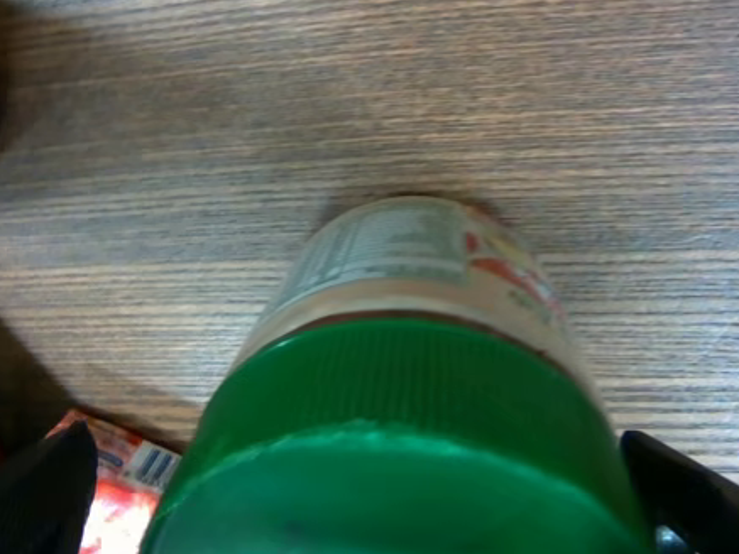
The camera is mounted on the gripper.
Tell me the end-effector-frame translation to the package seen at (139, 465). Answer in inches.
Move 2.5 in to the left, 2.0 in down and 1.9 in forward.
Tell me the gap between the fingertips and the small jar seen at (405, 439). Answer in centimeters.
4.0 cm, roughly.
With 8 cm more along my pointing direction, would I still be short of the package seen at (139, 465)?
no
